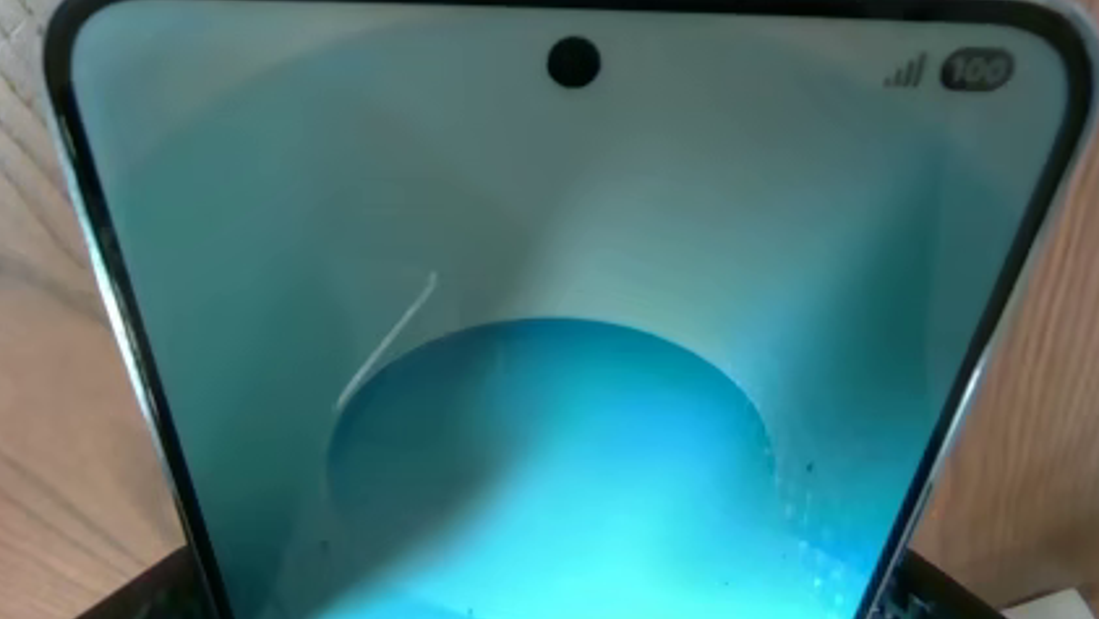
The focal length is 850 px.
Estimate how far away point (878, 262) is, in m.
0.07
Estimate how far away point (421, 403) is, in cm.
7.5
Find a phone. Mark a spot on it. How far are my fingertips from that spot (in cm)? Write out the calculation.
Where the fingertips would meet: at (525, 602), depth ~ 9.5 cm
Phone: at (565, 220), depth ~ 6.5 cm
Ahead = object depth - fingertip depth = 6.5 - 9.5 = -3.0 cm
Right of the fingertips ~ 0.3 cm
Down from the fingertips ~ -4.0 cm
Straight-line distance = sqrt(ahead**2 + right**2 + down**2) = sqrt((-3.0)**2 + 0.3**2 + (-4.0)**2) = 5.0 cm
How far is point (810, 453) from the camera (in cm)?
7.7
